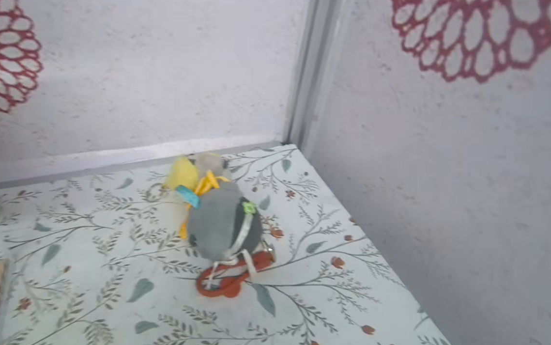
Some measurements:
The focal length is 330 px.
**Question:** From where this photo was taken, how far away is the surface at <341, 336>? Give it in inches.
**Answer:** 12.7 inches

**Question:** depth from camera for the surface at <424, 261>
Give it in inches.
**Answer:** 16.3 inches

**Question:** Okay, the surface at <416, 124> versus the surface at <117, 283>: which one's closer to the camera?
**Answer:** the surface at <117, 283>

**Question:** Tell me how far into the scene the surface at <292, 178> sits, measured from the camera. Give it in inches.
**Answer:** 19.3 inches

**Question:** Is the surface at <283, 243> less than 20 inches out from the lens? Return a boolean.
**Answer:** true

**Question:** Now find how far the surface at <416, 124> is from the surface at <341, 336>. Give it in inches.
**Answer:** 9.0 inches

